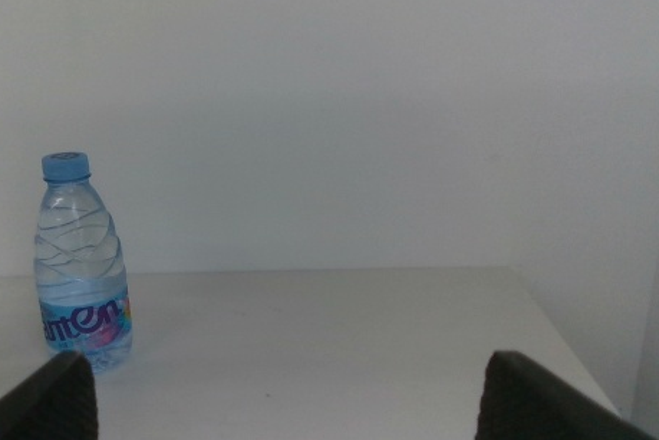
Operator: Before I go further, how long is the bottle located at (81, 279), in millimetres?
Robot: 156 millimetres
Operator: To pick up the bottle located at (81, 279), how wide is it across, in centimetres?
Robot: 6.2 centimetres
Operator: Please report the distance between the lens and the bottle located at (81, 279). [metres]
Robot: 0.468 metres
